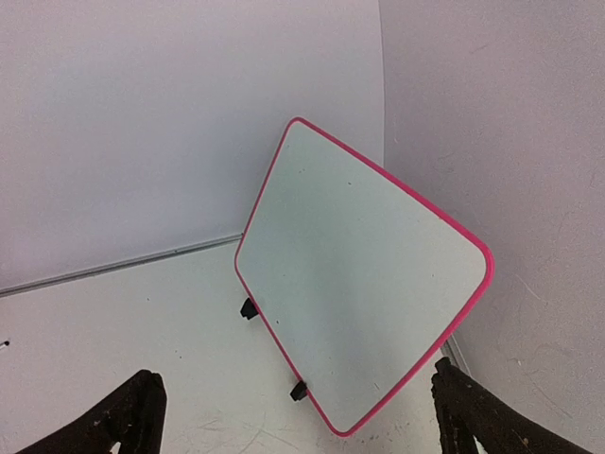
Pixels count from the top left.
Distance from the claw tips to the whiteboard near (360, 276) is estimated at 9.4 inches.
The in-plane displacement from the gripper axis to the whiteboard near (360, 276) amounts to 2.5 inches to the right and 4.0 inches down.
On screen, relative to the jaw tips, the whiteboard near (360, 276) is higher.
